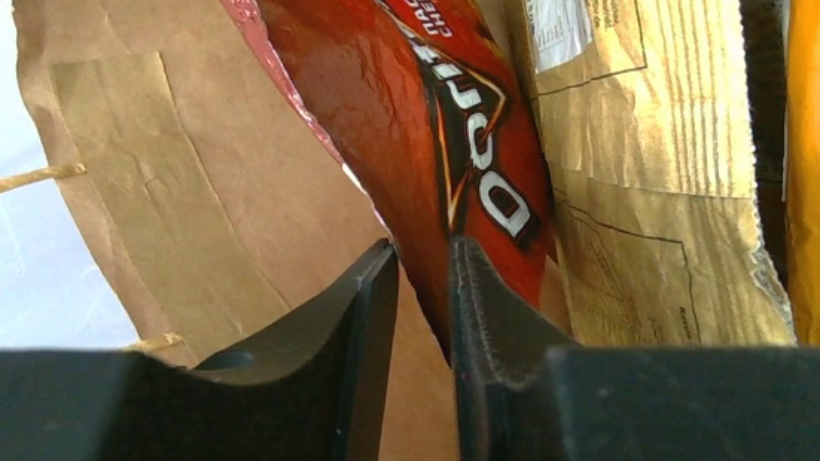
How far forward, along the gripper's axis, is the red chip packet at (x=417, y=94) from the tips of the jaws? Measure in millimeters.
45
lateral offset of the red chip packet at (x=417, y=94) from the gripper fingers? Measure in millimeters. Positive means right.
-2
